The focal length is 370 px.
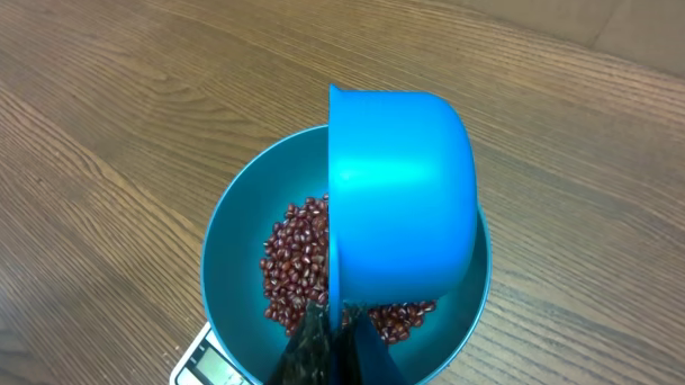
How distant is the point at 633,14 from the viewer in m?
0.328

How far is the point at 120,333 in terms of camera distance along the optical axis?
0.308m

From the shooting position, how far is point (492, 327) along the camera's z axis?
272 mm

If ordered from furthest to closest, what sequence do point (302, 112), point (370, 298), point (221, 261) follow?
point (302, 112) → point (221, 261) → point (370, 298)

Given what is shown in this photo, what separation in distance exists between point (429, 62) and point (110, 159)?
0.359 metres

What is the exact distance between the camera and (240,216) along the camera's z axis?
24.8 cm

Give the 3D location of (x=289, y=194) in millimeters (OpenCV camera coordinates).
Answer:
(-40, 1, 277)

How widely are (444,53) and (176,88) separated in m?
0.309

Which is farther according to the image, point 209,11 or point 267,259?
point 209,11

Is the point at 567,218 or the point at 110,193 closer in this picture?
the point at 567,218

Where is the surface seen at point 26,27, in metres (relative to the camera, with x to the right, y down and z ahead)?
(-0.450, -0.235, 0.520)

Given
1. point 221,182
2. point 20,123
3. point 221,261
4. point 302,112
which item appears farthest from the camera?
point 20,123

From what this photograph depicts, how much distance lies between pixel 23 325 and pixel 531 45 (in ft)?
1.841

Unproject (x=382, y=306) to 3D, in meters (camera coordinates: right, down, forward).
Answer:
(0.027, 0.076, 0.242)

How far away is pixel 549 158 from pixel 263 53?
12.90 inches

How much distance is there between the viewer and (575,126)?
33.5 cm

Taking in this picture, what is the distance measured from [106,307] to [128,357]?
0.169 ft

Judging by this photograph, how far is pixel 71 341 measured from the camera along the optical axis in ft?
1.021

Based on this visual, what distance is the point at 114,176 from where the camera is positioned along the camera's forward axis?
1.254 ft

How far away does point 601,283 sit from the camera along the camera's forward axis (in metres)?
0.275

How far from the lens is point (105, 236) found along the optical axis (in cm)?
35.2

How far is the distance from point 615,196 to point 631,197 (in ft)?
0.039

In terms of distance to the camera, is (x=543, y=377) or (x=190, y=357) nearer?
(x=543, y=377)
